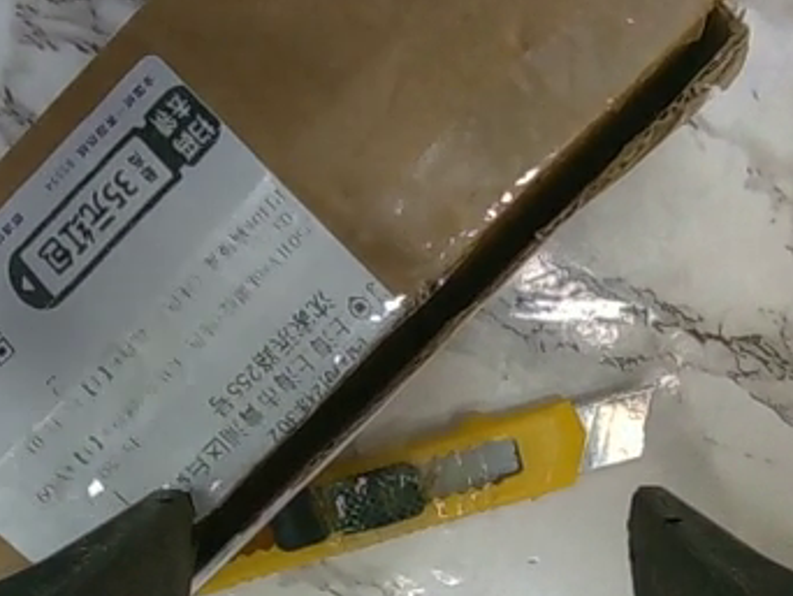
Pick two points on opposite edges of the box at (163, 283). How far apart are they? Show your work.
True size ≈ 7.7 cm
Endpoints: (24, 139), (332, 458)
Size in pixels = √((332 − 24)² + (458 − 139)²) = 443 px
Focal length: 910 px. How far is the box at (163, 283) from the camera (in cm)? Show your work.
Distance = focal length × true size / size in pixels = 910 × 7.7 / 443 = 15.8 cm
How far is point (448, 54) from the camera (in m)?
0.147
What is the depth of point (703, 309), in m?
0.242
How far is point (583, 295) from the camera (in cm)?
23.9
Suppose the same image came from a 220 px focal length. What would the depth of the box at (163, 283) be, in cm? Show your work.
Distance = focal length × true size / size in pixels = 220 × 7.7 / 443 = 3.8 cm
